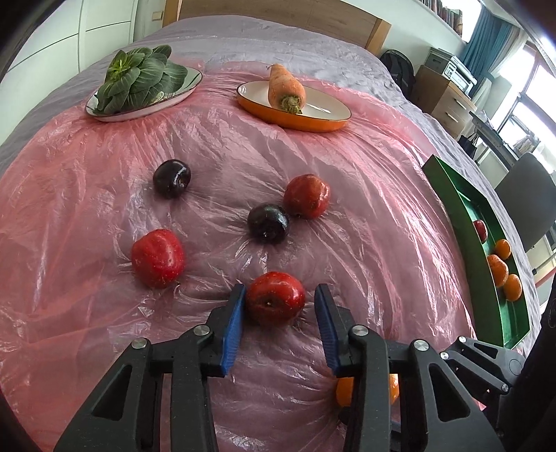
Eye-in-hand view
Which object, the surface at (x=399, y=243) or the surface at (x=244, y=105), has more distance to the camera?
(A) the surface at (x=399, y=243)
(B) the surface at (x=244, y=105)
B
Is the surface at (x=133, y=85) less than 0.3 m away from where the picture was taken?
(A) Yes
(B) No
A
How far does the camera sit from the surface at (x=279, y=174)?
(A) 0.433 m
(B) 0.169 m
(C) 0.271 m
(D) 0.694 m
B
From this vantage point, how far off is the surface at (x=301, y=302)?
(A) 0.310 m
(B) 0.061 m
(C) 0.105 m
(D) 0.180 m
C
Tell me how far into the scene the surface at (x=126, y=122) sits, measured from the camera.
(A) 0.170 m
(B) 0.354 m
A
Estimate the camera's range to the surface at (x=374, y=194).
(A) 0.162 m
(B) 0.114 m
A
